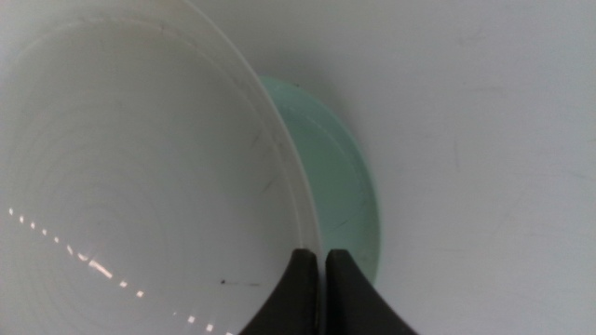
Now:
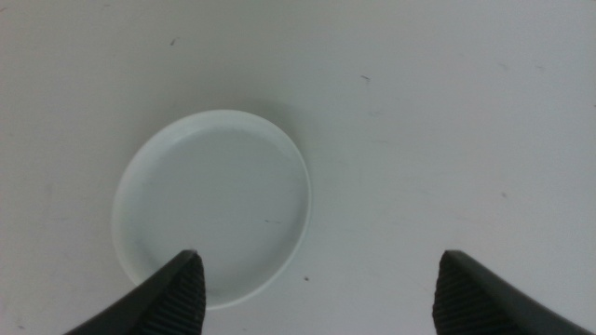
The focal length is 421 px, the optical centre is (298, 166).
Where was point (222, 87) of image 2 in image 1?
[216, 21]
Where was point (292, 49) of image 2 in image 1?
out of view
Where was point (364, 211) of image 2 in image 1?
[476, 211]
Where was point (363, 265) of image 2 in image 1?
[482, 302]
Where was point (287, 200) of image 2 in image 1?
[342, 200]
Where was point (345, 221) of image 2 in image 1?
[442, 228]
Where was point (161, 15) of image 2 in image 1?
out of view
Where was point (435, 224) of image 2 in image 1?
out of view
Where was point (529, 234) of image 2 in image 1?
out of view
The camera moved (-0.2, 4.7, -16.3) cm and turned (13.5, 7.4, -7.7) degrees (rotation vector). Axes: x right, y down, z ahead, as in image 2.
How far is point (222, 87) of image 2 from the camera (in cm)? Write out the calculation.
Same point in image 1: (216, 21)
Lens distortion: small
Corrected for the turn = (216, 21) rotated by (-13.5, -7.4, 7.7) degrees = (177, 110)
Parallax in x = 177 - 222 = -45 px
Pixels from centre = 177 - 298 = -121 px
Depth = (focal length · move right - pixels from centre · move ahead) / parallax = (421 · (-0.2) - (-121) · (-16.3)) / (-45) = (-84.2 - 1972.3) / (-45) = -2056.5 / (-45) = 45.7 cm
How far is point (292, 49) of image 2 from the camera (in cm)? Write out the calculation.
Same point in image 1: out of view, so can't triangulate
Depth ≈ 46.2 cm
